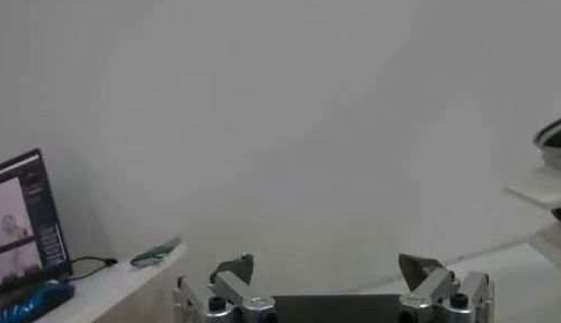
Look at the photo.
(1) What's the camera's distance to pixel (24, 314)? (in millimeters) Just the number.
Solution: 441
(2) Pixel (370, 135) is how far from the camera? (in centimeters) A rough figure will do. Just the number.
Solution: 64
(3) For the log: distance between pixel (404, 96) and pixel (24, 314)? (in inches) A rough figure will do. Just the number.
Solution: 24
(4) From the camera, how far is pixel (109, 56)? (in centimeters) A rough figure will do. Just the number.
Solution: 75
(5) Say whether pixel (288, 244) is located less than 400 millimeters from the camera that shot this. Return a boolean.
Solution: False
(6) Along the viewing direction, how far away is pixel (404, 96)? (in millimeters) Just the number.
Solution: 624
